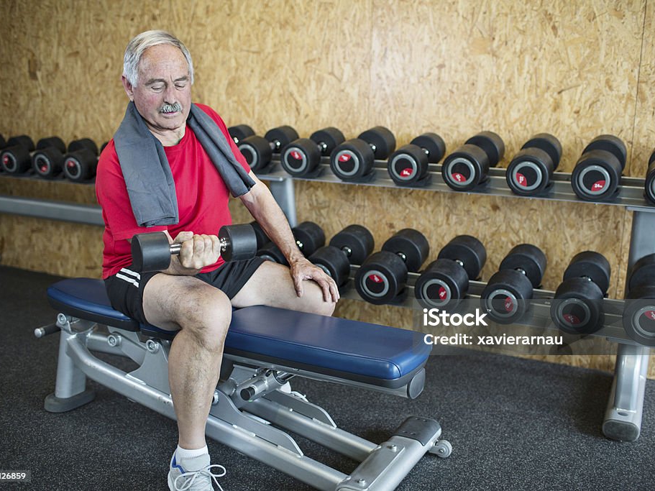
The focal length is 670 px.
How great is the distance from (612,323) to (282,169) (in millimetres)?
1475

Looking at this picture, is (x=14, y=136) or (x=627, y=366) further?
(x=14, y=136)

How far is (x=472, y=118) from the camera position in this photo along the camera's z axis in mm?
2840

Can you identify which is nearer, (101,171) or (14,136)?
(101,171)

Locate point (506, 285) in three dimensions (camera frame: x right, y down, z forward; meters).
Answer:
(0.65, 0.15, 2.42)

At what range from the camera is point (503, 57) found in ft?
8.96

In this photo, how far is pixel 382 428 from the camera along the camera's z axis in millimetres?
2342

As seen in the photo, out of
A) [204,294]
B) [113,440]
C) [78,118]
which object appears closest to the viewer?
[204,294]

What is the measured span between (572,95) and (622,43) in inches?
10.1

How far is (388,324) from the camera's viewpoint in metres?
3.27

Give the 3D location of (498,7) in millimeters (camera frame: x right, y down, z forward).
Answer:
(695, -967, 2703)

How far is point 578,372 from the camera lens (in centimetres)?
282

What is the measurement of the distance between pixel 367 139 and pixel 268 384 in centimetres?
124

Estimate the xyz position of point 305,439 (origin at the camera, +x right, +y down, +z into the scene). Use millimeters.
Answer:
(-74, 648, 2234)

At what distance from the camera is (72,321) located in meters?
2.38

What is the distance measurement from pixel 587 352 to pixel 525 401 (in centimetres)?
48

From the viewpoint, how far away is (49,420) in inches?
93.3

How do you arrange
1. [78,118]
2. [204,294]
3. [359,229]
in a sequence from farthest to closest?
[78,118] → [359,229] → [204,294]

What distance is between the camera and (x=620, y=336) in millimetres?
2328

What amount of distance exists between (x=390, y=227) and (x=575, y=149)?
885mm

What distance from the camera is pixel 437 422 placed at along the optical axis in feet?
7.40

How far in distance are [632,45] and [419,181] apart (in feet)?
3.11

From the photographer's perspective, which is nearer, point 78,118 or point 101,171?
point 101,171
